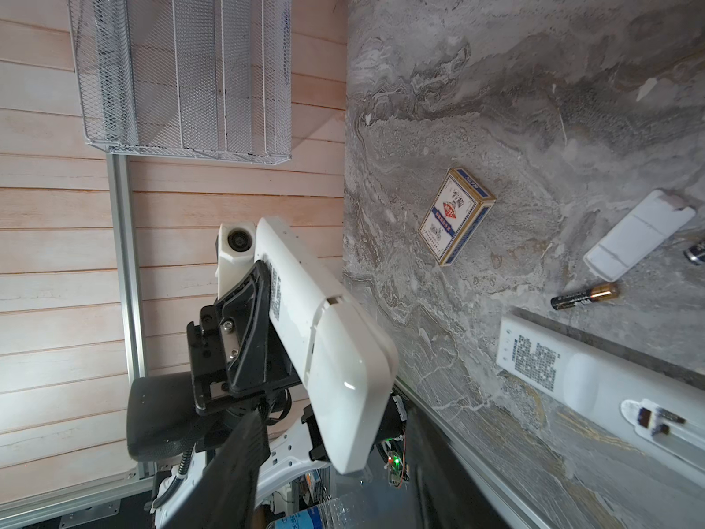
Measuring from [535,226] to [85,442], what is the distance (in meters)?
0.85

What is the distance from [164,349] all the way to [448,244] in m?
0.60

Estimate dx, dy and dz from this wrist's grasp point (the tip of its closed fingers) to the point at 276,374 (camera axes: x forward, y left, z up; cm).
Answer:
(10.7, 4.5, -2.2)

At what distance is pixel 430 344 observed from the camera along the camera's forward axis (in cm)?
41.3

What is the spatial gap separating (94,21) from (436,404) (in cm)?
67.7

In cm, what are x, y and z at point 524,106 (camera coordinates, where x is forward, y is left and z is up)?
(27.9, -15.5, 13.5)

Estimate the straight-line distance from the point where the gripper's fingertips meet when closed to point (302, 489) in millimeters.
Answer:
1281

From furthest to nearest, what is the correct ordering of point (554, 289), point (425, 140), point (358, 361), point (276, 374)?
point (425, 140) → point (554, 289) → point (276, 374) → point (358, 361)

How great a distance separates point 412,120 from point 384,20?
0.584ft

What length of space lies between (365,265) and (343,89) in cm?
39.4

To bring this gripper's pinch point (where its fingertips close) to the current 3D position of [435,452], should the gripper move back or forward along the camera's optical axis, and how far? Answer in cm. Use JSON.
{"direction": "back", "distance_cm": 1.8}

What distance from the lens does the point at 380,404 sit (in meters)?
0.10

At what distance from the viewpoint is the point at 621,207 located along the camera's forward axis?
22.3 cm

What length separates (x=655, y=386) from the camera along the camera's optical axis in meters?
0.20

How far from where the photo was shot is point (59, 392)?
533 millimetres

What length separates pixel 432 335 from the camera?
40.7 cm

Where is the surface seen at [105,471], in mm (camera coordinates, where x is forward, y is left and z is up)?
(589, 522, -411)

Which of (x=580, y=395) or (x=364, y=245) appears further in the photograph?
(x=364, y=245)

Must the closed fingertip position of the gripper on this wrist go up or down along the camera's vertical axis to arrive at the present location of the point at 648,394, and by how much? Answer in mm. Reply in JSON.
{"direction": "down", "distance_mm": 27}

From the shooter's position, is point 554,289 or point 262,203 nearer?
point 554,289

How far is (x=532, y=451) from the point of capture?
0.956 feet

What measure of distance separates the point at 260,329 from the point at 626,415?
24.5 cm

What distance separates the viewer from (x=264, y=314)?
17.3 centimetres

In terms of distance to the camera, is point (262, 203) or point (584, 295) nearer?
point (584, 295)

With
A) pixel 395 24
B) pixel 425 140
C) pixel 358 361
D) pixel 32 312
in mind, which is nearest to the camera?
pixel 358 361

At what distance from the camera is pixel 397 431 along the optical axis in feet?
1.46

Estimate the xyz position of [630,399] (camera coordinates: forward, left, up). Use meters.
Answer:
(0.208, -0.180, -0.082)
